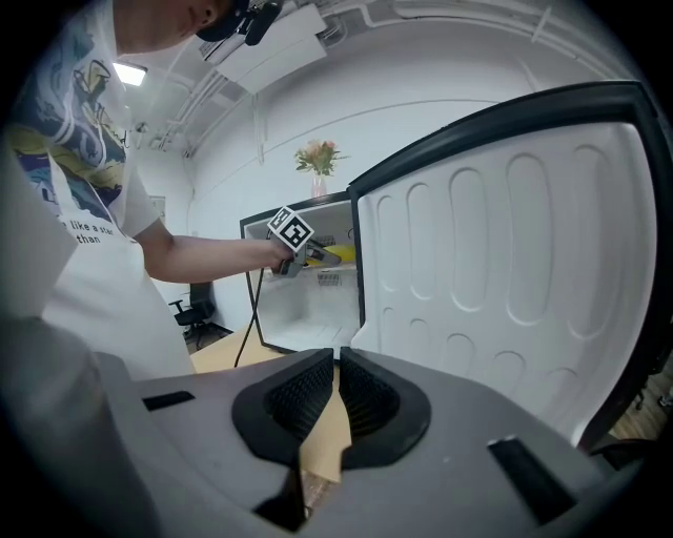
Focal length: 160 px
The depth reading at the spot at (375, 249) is 26 centimeters.
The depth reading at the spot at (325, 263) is 42 centimeters.
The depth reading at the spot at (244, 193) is 142 centimeters.
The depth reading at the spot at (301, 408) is 7 centimeters.
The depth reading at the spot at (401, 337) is 24 centimeters.
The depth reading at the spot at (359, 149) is 95 centimeters.
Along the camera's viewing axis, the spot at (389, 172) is 19 centimeters out.
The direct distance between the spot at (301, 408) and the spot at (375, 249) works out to 23 centimeters.
